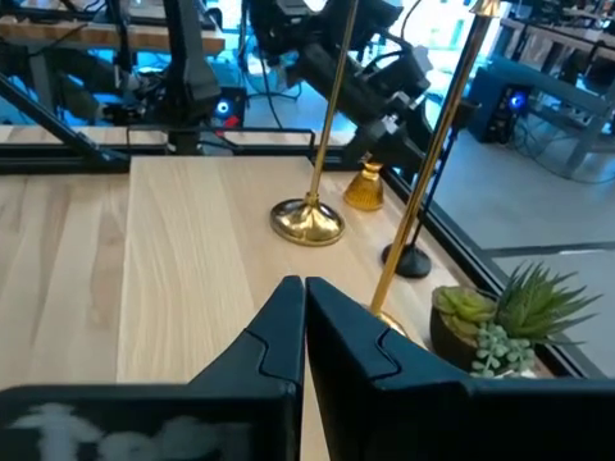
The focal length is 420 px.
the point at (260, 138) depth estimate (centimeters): 86
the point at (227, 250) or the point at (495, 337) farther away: point at (495, 337)
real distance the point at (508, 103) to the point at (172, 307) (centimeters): 360
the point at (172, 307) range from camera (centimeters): 27
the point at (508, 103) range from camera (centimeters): 331
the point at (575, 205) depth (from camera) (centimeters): 279
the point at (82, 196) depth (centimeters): 60
